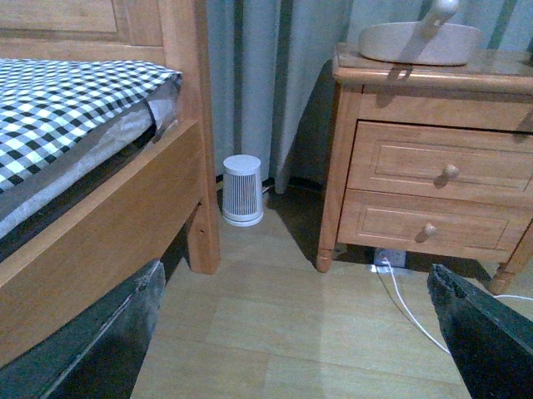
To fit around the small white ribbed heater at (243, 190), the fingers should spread 11.1 centimeters.
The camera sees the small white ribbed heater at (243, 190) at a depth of 94.1 centimeters.
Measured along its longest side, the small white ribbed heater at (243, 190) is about 21.2 centimeters.
